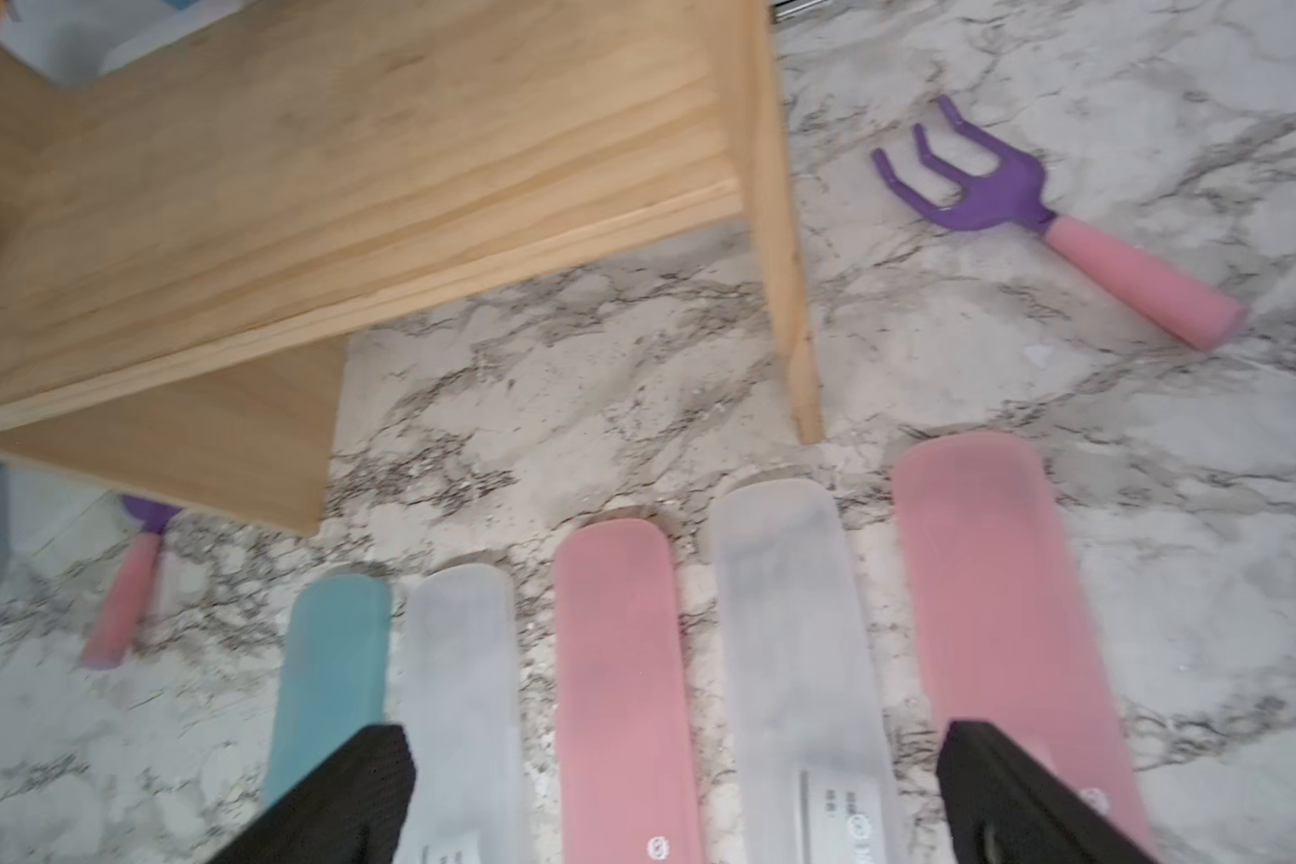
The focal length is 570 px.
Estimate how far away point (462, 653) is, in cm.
35.8
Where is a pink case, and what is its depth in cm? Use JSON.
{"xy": [633, 838], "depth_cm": 30.7}
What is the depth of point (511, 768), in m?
0.336
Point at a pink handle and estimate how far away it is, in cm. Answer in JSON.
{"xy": [1184, 306], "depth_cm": 29.9}
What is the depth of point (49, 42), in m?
0.484
